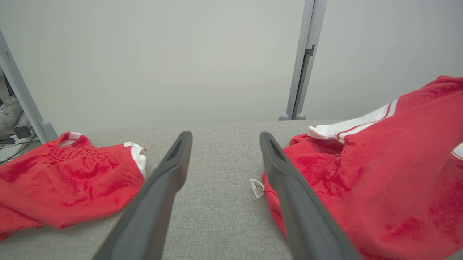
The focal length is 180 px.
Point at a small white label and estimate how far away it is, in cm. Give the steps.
Position in the image: (257, 187)
Opposite edges: (254, 179), (262, 195)
Apparent size = √((262 − 254)² + (195 − 179)²) = 18 px
True size ≈ 2.3 cm
Distance from the camera = focal length × true size ÷ apparent size = 180 × 2.3 ÷ 18 = 23.0 cm
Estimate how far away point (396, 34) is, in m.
0.586
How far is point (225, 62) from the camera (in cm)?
61.8
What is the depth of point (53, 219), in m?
0.165
